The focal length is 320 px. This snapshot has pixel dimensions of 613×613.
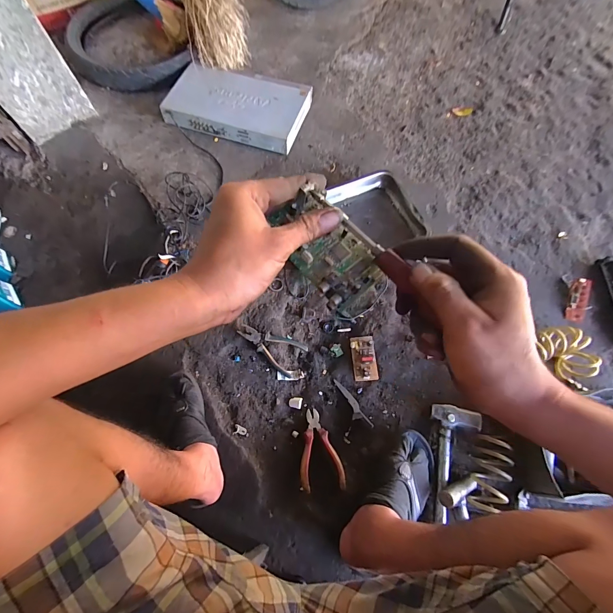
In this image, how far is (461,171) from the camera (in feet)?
3.40

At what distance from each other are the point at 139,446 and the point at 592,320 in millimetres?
1049

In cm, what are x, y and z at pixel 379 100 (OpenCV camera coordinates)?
(24.8, -70.2, 115.0)

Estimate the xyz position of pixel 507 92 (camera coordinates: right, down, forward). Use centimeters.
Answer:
(68.5, -72.8, 116.8)

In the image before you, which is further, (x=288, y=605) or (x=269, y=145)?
(x=269, y=145)

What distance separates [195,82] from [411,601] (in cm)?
136.0

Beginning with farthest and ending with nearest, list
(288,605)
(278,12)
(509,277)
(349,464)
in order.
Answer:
(278,12)
(349,464)
(288,605)
(509,277)

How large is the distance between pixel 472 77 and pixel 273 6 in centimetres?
81.1

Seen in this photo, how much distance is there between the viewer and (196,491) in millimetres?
546

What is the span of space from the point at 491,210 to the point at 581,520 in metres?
0.89

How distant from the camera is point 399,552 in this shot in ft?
1.50

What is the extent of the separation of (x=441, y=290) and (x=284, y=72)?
1.26 metres

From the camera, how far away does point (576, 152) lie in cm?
105.9

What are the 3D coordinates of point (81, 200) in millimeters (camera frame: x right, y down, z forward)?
(-658, -307, 931)

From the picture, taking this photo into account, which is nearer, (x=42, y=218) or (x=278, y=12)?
(x=42, y=218)

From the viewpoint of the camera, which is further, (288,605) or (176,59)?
(176,59)

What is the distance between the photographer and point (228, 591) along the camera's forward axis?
0.33 m

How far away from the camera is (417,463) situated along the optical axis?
663 millimetres

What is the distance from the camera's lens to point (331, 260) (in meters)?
0.30

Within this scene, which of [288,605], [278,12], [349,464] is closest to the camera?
[288,605]

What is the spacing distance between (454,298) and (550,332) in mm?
741

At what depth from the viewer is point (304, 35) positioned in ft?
4.14

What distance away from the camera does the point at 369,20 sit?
129.5 cm
